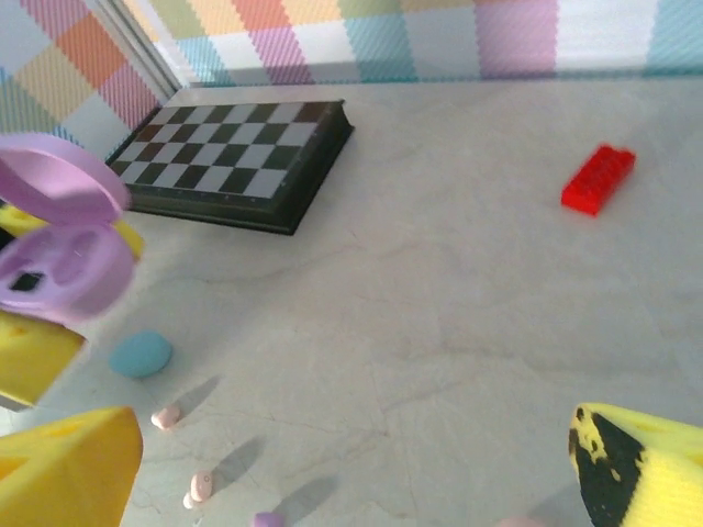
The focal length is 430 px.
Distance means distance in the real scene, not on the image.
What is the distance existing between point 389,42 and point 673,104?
332mm

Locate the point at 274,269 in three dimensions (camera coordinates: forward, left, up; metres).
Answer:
(0.455, 0.076, -0.005)

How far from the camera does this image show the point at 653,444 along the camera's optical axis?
7.0 cm

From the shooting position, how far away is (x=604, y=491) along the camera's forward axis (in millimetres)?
81

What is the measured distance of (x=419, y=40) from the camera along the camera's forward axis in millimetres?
544

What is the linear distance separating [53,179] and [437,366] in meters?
0.277

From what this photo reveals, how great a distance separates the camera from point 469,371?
0.325 m

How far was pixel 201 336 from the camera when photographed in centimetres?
43.5

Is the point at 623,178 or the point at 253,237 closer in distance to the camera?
the point at 623,178

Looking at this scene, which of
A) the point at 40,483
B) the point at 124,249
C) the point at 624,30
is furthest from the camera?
the point at 624,30

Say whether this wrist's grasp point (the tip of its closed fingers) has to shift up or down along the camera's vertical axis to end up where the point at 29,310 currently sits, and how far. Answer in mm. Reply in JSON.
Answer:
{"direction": "up", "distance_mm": 20}

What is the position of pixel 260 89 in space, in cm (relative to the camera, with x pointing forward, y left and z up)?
(70.7, 14.0, 28.9)

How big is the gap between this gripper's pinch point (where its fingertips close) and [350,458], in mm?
249

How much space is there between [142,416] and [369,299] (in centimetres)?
24.0

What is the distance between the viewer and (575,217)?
0.371 meters

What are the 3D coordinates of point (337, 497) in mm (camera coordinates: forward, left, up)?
(305, 6, -165)

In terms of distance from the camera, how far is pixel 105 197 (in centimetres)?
15.3

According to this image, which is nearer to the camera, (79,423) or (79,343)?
(79,423)

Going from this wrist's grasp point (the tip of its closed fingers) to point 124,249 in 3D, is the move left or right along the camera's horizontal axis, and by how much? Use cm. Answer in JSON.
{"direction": "left", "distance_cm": 8.3}

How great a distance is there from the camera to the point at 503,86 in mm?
505

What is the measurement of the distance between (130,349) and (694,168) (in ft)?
1.757

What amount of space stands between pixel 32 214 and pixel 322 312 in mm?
264

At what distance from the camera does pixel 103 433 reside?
0.265 feet

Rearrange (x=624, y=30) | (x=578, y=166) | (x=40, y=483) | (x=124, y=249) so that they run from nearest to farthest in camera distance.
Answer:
(x=40, y=483), (x=124, y=249), (x=578, y=166), (x=624, y=30)

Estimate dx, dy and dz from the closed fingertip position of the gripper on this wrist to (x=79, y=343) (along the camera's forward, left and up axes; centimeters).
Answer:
(7.0, 10.3, 0.5)

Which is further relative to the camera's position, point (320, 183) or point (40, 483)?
point (320, 183)

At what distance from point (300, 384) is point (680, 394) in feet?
0.885
